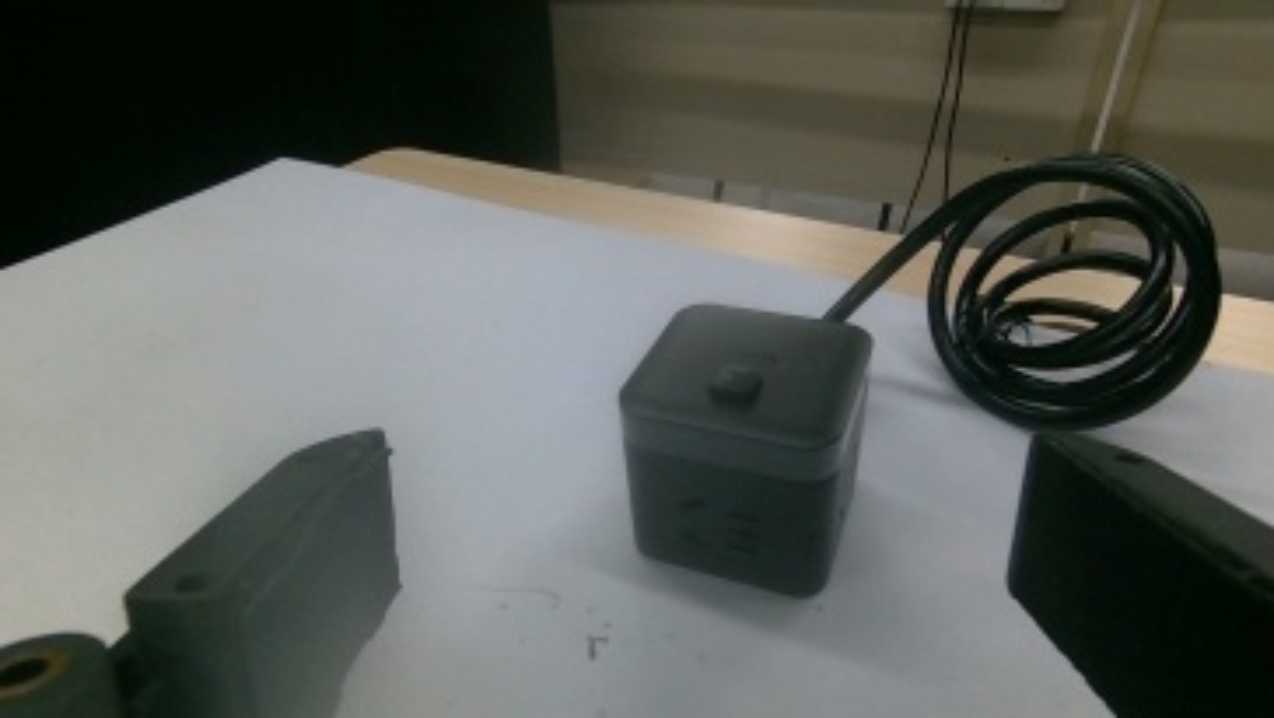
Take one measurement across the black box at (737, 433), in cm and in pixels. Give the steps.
Actual size ≈ 7.6 cm
Endpoints: (718, 573), (755, 313)
Size in pixels = √((755 - 718)² + (573 - 313)²) = 263 px
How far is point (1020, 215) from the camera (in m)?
1.333
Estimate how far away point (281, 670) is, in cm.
6.8
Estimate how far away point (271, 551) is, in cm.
6.9
